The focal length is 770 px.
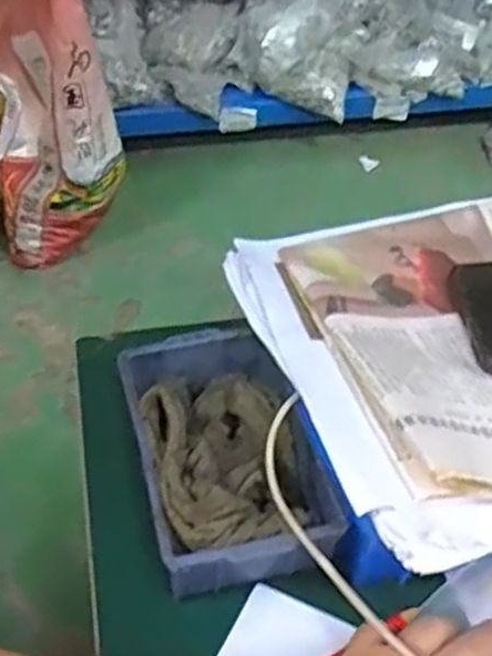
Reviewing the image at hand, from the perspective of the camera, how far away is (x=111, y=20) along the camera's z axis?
1794 millimetres

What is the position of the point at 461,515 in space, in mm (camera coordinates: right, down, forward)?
(91, 80, 329)

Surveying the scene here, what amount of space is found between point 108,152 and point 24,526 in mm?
766

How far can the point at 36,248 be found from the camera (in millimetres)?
1692

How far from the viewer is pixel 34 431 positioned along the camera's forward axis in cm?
139.1

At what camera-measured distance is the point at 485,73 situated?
1919 millimetres

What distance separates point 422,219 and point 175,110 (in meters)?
1.49

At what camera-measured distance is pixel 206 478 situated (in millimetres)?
394

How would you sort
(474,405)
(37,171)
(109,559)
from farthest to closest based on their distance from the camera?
(37,171) > (109,559) > (474,405)

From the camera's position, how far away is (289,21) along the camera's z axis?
1827 mm

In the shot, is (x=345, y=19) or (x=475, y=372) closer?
(x=475, y=372)

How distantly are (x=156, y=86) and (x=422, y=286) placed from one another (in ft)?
5.04

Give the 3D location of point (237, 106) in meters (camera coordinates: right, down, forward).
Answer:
(-0.023, -0.513, 1.866)

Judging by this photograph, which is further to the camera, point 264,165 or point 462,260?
point 264,165

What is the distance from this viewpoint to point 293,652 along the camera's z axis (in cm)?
39.1

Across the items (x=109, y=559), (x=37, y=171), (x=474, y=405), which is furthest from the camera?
(x=37, y=171)

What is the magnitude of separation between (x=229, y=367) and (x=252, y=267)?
0.07 metres

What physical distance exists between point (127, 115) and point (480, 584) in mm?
1615

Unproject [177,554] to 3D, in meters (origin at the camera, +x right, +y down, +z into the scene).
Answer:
(-0.033, 0.111, 0.372)

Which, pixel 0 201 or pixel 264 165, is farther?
pixel 264 165

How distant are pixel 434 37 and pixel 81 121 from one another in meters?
0.86

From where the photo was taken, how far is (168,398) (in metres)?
0.42

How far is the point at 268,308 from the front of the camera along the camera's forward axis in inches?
16.98
